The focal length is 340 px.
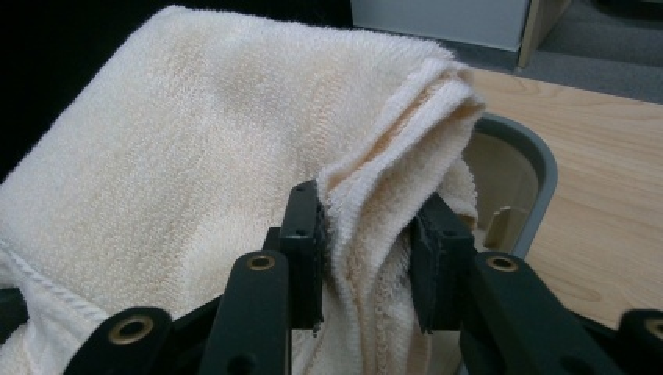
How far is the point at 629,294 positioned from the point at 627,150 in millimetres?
117

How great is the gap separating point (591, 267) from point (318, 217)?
0.20 metres

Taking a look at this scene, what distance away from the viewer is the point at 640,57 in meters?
1.15

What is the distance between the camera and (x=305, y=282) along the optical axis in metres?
0.08

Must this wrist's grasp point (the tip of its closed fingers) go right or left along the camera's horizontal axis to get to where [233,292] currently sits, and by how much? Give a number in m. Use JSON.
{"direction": "left", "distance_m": 0.026}

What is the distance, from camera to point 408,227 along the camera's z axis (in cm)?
9.0

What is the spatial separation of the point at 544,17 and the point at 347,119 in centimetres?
147.1

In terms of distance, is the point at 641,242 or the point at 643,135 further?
the point at 643,135

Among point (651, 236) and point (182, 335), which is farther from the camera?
point (651, 236)

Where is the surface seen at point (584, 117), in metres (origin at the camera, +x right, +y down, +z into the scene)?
(0.206, -0.056, 0.275)

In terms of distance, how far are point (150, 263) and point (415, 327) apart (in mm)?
93

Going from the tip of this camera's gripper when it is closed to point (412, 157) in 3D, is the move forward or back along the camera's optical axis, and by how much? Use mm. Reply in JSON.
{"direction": "back", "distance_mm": 24}

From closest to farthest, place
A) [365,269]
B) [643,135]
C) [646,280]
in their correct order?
[365,269] → [646,280] → [643,135]

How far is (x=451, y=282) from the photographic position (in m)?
0.07

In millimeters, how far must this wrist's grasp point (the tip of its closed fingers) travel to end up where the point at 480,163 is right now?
109

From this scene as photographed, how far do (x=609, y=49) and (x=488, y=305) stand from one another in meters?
1.58

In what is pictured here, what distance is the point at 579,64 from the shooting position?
46.70 inches

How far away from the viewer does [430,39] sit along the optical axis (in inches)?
52.78

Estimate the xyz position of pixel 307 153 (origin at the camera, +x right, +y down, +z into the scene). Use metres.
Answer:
(-0.007, -0.010, 0.106)

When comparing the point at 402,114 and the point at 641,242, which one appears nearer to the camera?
the point at 402,114

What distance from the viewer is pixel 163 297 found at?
0.388ft

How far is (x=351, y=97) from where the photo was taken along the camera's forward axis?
0.10 metres

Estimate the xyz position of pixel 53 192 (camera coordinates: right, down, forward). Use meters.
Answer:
(-0.104, 0.002, 0.126)

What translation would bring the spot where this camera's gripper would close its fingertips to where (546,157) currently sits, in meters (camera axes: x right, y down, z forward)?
(0.087, -0.020, 0.037)

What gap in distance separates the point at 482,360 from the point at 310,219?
0.147ft

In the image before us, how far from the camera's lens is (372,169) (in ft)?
0.28

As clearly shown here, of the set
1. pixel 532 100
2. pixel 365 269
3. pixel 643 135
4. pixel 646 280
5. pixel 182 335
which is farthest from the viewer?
pixel 532 100
